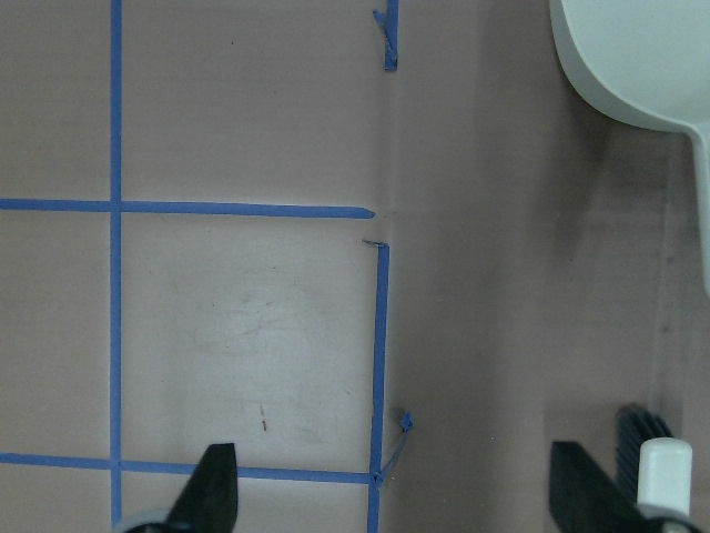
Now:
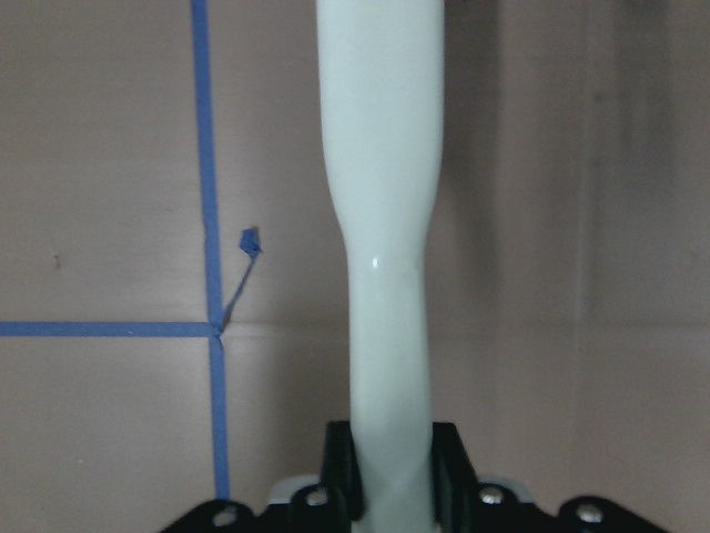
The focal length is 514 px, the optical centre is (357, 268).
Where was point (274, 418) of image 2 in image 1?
out of view
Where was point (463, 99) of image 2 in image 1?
[508, 299]
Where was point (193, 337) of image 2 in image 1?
[307, 477]
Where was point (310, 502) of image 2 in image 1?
on the gripper
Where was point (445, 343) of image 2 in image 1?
[502, 480]
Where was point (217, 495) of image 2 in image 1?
out of view
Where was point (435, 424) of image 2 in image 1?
on the gripper
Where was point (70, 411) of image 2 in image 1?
out of view
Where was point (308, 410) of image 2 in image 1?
out of view
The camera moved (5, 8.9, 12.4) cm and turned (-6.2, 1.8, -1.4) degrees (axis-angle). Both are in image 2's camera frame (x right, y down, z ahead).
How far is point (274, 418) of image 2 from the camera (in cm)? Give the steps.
Match in image 1: out of view, so can't triangulate
Estimated depth ≈ 37.0 cm
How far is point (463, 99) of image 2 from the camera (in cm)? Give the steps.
Match in image 1: (508, 299)
Lens distortion: small
Corrected for the turn = (508, 299) rotated by (6.2, -1.8, 1.4) degrees = (490, 247)
Parallax in y = 247 - 99 = 148 px
Pixels from centre = 247 - 268 = -21 px
Depth = (focal length × move down - pixels from centre × move ahead) / parallax = (514 × 8.9 - (-21) × 12.4) / 148 = (4574.6 - (-260.4)) / 148 = 4835 / 148 = 32.7 cm
